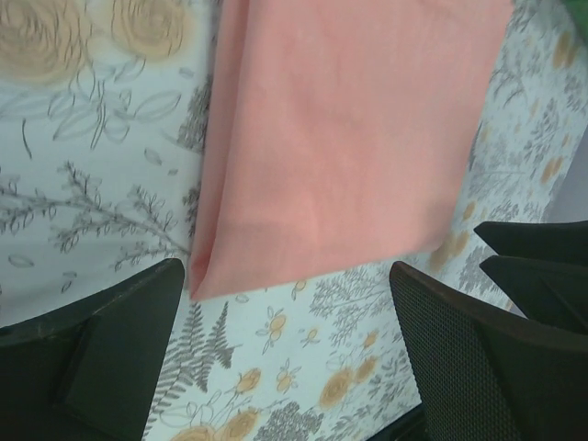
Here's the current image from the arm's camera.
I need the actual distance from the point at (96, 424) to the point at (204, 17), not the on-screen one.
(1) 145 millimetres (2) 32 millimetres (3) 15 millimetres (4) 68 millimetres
(1) 145 millimetres
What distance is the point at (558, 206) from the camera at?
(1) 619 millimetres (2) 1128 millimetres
(1) 619 millimetres
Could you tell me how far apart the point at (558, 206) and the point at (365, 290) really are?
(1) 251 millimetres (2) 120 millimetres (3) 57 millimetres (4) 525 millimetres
(4) 525 millimetres
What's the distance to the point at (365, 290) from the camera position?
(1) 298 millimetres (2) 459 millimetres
(1) 298 millimetres
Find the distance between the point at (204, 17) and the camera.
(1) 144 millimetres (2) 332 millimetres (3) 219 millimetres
(1) 144 millimetres
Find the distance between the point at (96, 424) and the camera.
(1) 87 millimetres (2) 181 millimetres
(1) 87 millimetres
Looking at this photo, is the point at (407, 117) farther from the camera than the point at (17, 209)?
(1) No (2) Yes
(2) Yes
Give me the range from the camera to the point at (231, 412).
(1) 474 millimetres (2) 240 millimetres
(2) 240 millimetres
